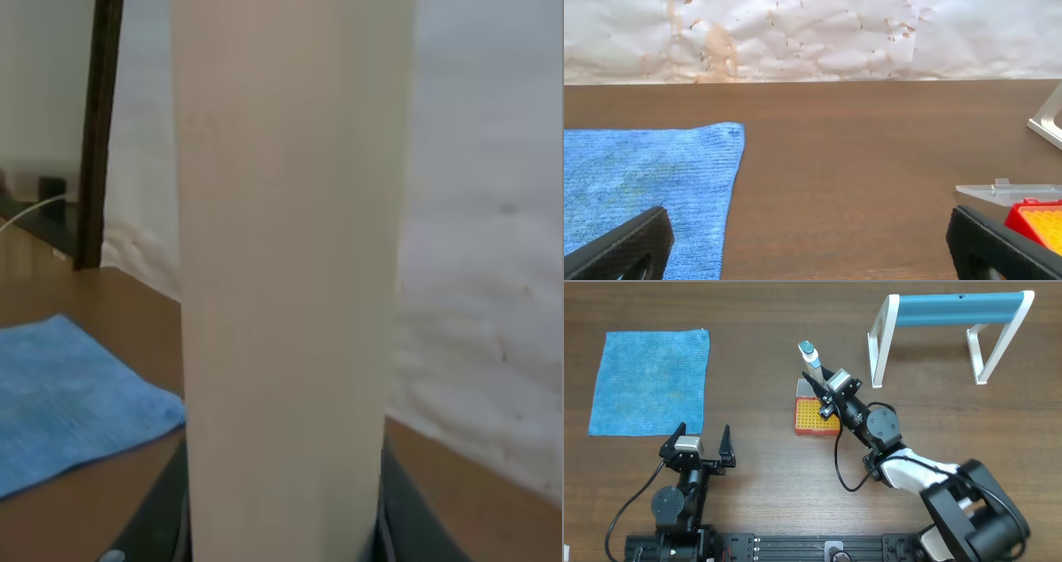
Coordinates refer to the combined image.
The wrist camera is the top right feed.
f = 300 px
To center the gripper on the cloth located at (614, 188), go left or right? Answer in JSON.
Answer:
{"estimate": "left"}
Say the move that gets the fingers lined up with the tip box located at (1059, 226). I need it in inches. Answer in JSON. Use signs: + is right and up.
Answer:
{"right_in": 7.9, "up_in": -4.4}
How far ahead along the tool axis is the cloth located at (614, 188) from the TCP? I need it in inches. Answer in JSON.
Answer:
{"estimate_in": 7.2}
